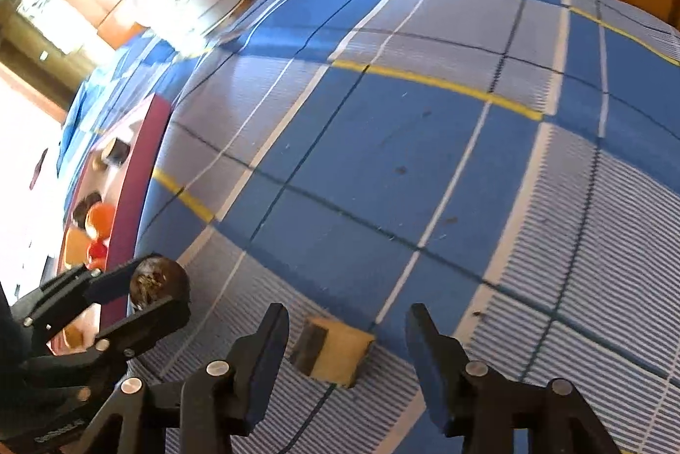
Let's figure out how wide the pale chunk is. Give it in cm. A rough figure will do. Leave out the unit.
3
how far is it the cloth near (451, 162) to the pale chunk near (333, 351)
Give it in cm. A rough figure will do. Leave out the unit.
12
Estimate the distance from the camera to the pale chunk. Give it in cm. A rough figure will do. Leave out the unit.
12
